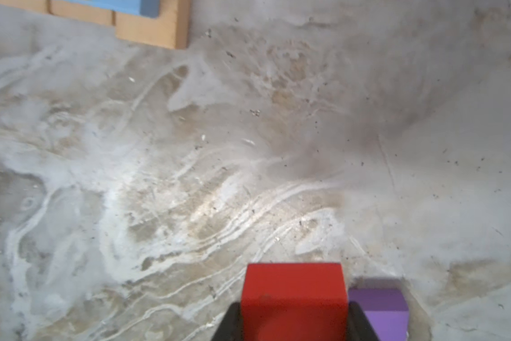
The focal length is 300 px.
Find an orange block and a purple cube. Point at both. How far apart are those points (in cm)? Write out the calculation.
Orange block: pixel (293, 297), depth ≈ 8.6 cm
Purple cube: pixel (383, 304), depth ≈ 15.8 cm
Gap in the image plane ≈ 5.9 cm
Depth gap = 15.8 - 8.6 = 7.2 cm
Total distance = √(gap in the image plane² + depth gap²) = √(5.9² + 7.2²) = 9.3 cm
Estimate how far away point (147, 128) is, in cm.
14.6
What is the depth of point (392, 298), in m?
0.16
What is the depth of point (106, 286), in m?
0.17
